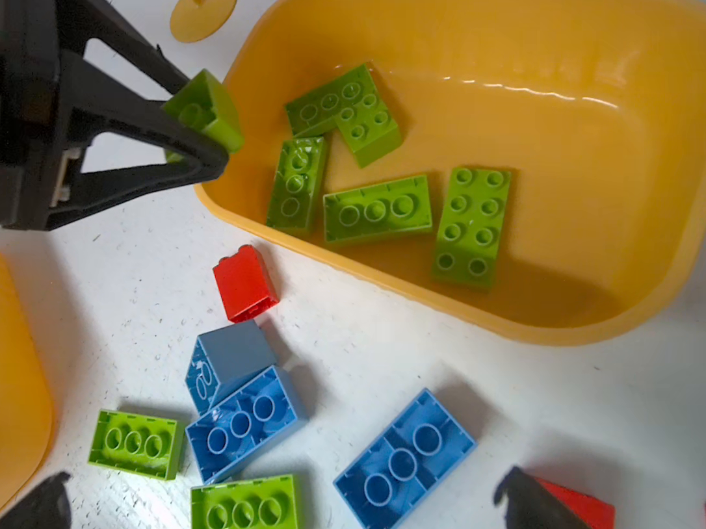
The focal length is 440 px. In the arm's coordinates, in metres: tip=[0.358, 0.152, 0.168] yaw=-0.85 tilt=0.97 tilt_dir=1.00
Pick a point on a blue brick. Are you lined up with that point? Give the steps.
Blue brick: pixel (422, 444)
Where the gripper would land if lowered vertically: (392, 483)
Error right in the picture ~ 0.015 m
Error up in the picture ~ 0.016 m
Picture right, in the arm's axes = (cos(yaw), sin(yaw)) = (cos(-0.85), sin(-0.85)) = (0.660, -0.751)
Picture up, in the arm's axes = (-sin(yaw), cos(yaw)) = (0.751, 0.660)
Move = error right * picture right + error up * picture up = 0.015 * (0.660, -0.751) + 0.016 * (0.751, 0.660) = (0.022, -0.001) m
New position = tip + move = (0.358, 0.152) + (0.022, -0.001) = (0.380, 0.151) m
Distance to move = sqrt(0.022**2 + (-0.001)**2) = 0.022 m
Lined up (within 0.02 m)? 0.022 >= 0.02, so no
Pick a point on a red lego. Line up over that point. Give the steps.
Red lego: pixel (240, 274)
Where the gripper would land if lowered vertically: (392, 483)
Error right in the picture ~ -0.087 m
Error up in the picture ~ 0.113 m
Picture right, in the arm's axes = (cos(yaw), sin(yaw)) = (cos(-0.85), sin(-0.85)) = (0.660, -0.751)
Picture up, in the arm's axes = (-sin(yaw), cos(yaw)) = (0.751, 0.660)
Move = error right * picture right + error up * picture up = -0.087 * (0.660, -0.751) + 0.113 * (0.751, 0.660) = (0.027, 0.140) m
New position = tip + move = (0.358, 0.152) + (0.027, 0.140) = (0.385, 0.292) m
Distance to move = sqrt(0.027**2 + 0.140**2) = 0.143 m
Lined up already (within 0.02 m)? 0.143 >= 0.02, so no
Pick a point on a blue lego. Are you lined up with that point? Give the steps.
Blue lego: pixel (232, 355)
Where the gripper would land if lowered vertically: (392, 483)
Error right in the picture ~ -0.083 m
Error up in the picture ~ 0.061 m
Picture right, in the arm's axes = (cos(yaw), sin(yaw)) = (cos(-0.85), sin(-0.85)) = (0.660, -0.751)
Picture up, in the arm's axes = (-sin(yaw), cos(yaw)) = (0.751, 0.660)
Move = error right * picture right + error up * picture up = -0.083 * (0.660, -0.751) + 0.061 * (0.751, 0.660) = (-0.009, 0.103) m
New position = tip + move = (0.358, 0.152) + (-0.009, 0.103) = (0.349, 0.255) m
Distance to move = sqrt((-0.009)**2 + 0.103**2) = 0.103 m
Lined up (within 0.02 m)? 0.103 >= 0.02, so no
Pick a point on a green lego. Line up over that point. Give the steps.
Green lego: pixel (245, 515)
Where the gripper would land if lowered vertically: (392, 483)
Error right in the picture ~ -0.085 m
Error up in the picture ~ -0.015 m
Picture right, in the arm's axes = (cos(yaw), sin(yaw)) = (cos(-0.85), sin(-0.85)) = (0.660, -0.751)
Picture up, in the arm's axes = (-sin(yaw), cos(yaw)) = (0.751, 0.660)
Move = error right * picture right + error up * picture up = -0.085 * (0.660, -0.751) + (-0.015) * (0.751, 0.660) = (-0.067, 0.054) m
New position = tip + move = (0.358, 0.152) + (-0.067, 0.054) = (0.291, 0.206) m
Distance to move = sqrt((-0.067)**2 + 0.054**2) = 0.086 m
Lined up already (within 0.02 m)? 0.086 >= 0.02, so no
